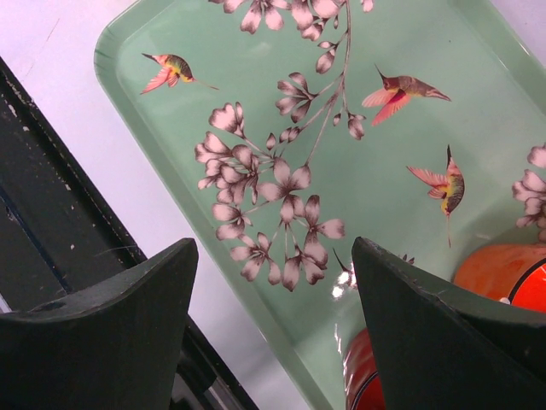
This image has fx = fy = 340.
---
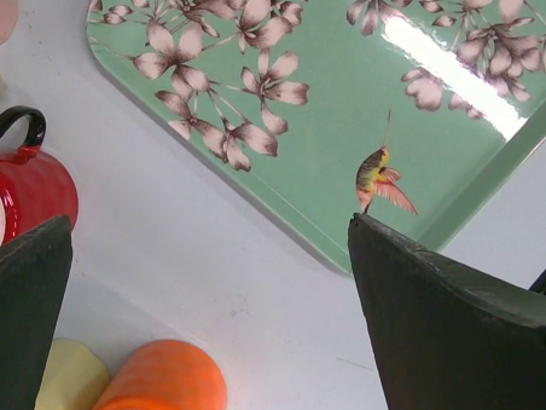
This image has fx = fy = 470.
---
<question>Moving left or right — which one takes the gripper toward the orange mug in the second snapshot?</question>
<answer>left</answer>
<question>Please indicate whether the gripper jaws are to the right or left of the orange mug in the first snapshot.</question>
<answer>left</answer>
